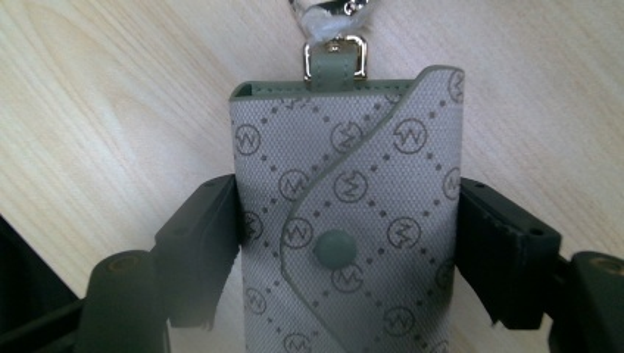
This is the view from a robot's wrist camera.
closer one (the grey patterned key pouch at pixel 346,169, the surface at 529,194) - the grey patterned key pouch at pixel 346,169
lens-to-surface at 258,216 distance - 9.1cm
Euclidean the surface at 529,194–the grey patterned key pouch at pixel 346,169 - 6.5cm
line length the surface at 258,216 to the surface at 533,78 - 9.1cm
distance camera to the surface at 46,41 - 11.3cm
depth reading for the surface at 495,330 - 11.0cm
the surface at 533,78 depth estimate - 9.5cm
